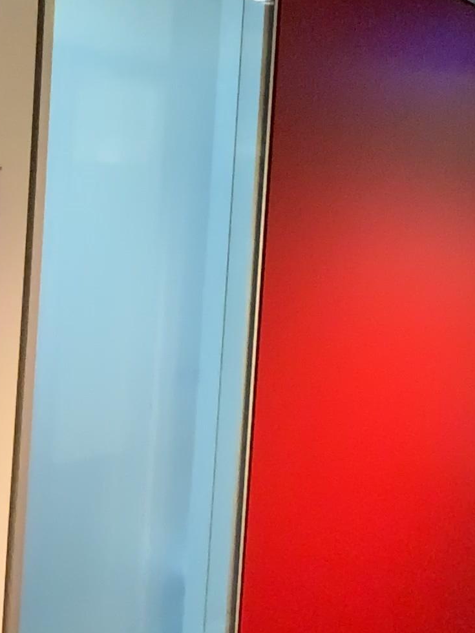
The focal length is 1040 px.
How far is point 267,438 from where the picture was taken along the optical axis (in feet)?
5.57

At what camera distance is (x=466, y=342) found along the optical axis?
2283 mm

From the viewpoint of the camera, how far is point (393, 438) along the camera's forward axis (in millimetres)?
2028

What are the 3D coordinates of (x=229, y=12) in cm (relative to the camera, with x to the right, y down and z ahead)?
(-1, -47, 158)

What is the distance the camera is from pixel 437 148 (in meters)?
2.06

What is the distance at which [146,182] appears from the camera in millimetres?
1541

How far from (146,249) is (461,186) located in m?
0.89

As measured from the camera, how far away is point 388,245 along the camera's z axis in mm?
1934

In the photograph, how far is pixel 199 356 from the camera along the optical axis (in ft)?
5.33

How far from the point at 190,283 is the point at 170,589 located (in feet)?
1.59

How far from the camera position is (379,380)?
6.42 ft

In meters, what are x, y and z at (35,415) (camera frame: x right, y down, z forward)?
(-0.26, 0.13, 1.39)

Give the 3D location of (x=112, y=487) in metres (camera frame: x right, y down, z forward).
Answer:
(-0.18, 0.25, 1.53)

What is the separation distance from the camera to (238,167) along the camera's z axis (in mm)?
1593
